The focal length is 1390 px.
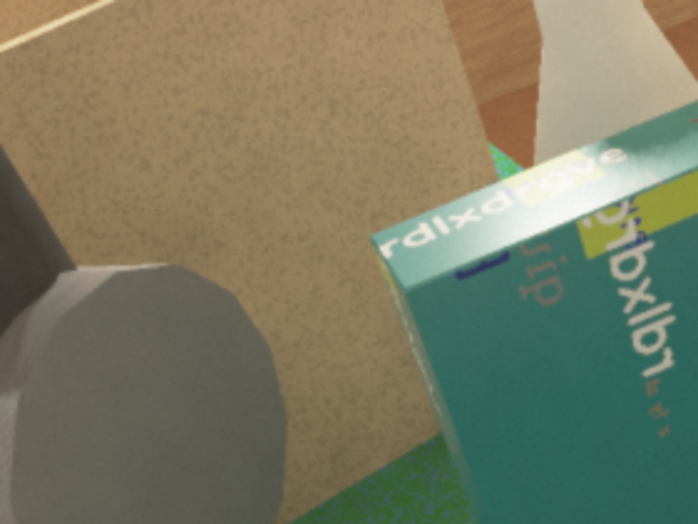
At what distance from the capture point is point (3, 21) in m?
0.718

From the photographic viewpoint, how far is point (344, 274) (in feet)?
1.808

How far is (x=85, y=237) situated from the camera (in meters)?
0.503

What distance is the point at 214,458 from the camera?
379 millimetres

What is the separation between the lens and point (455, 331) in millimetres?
323

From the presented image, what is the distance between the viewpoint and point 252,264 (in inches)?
21.00

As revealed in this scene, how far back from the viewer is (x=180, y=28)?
0.499 m

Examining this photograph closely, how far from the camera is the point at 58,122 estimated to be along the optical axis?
48.9 centimetres

